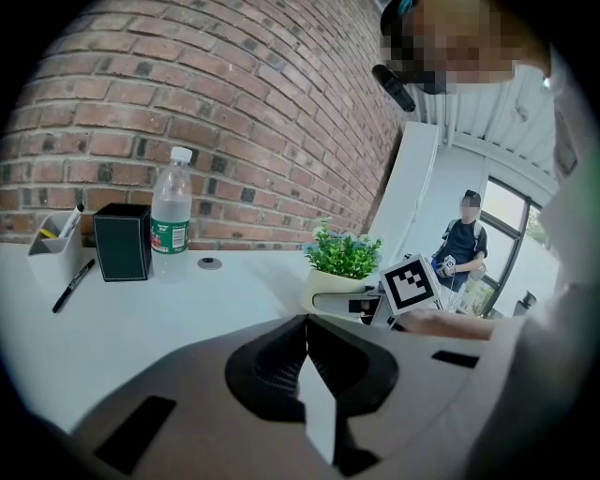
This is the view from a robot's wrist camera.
Q1. Can you tell how far the spot at x=275, y=266 is from the camera in cm? Format: JSON
A1. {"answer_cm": 41.6}

Q2. Which is the far one, the spot at x=255, y=339 or the spot at x=334, y=165? Format: JSON
A2. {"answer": "spot at x=334, y=165"}

Q3. So how far away from us is the spot at x=249, y=128 in this picture in cm? Format: JSON
A3. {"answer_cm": 30.0}

